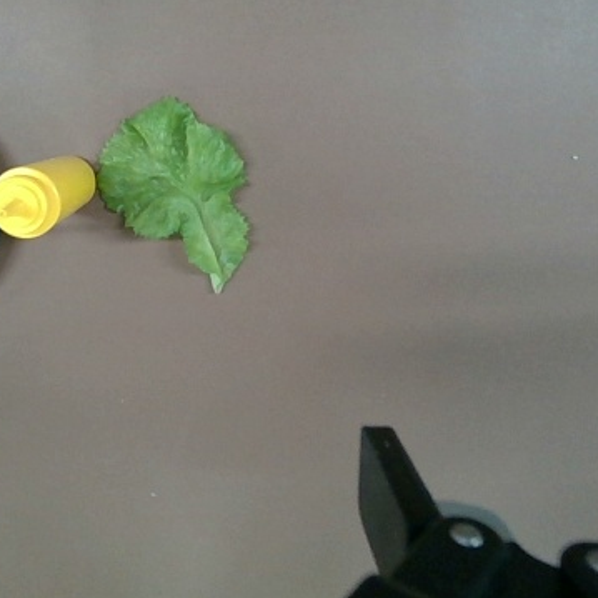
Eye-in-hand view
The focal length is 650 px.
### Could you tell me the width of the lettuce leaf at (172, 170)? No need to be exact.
6 in

